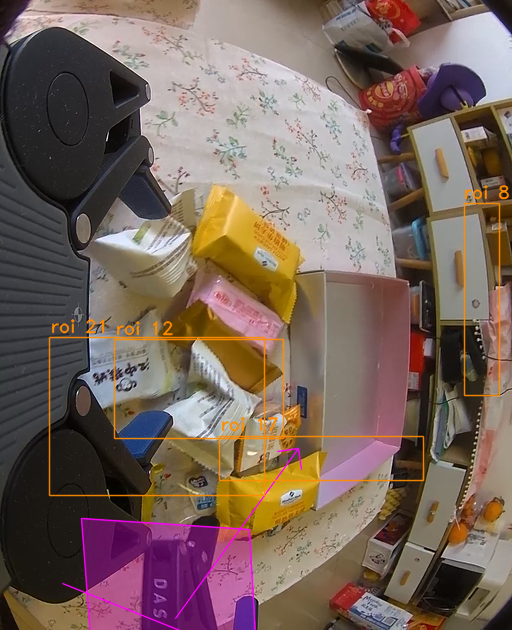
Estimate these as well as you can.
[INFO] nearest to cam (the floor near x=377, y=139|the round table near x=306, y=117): round table
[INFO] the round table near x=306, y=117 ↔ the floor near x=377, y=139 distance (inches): 39.6
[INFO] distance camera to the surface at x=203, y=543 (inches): 5.3
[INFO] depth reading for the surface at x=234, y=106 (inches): 10.2
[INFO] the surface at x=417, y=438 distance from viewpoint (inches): 38.5
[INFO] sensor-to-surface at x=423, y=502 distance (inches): 33.9
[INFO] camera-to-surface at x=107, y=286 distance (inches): 7.7
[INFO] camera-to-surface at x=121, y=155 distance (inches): 2.8
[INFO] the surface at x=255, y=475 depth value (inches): 8.6
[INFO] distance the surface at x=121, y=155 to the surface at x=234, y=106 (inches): 10.3
